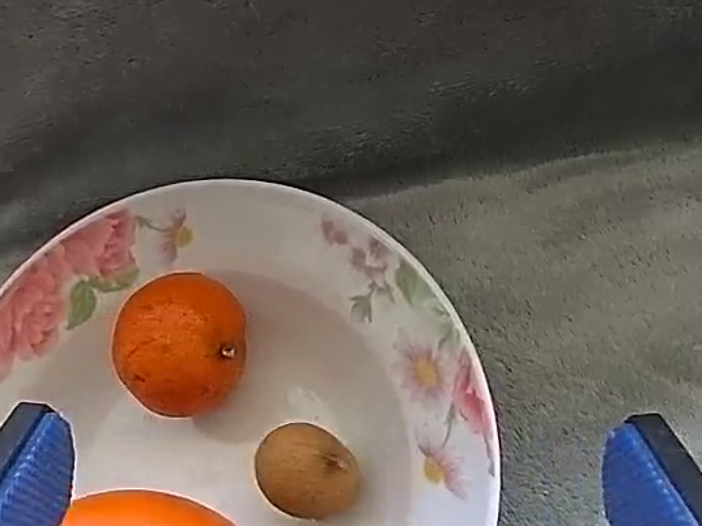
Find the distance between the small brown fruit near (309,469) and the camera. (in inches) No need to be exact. It's 8 inches away.
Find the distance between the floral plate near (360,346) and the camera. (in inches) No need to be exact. It's 9 inches away.
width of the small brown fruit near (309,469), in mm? Close to 29 millimeters.
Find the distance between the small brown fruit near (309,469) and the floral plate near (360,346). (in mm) 37 millimeters or so.
